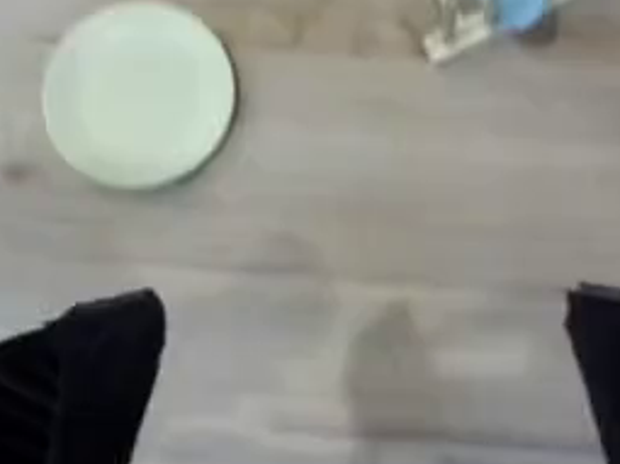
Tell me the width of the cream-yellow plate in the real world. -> 4.5 in
